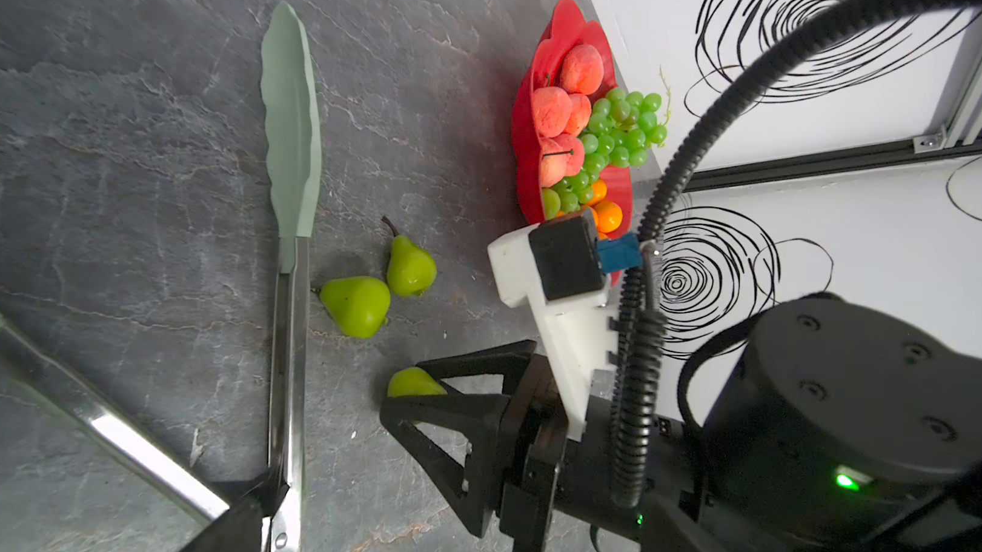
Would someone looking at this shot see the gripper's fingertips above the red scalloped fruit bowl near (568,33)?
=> No.
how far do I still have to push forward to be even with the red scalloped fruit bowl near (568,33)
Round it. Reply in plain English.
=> 15 inches or so.
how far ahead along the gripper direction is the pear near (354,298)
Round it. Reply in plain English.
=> 5 inches or so.
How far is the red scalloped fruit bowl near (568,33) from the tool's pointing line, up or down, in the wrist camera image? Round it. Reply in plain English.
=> I'd say 4 inches up.
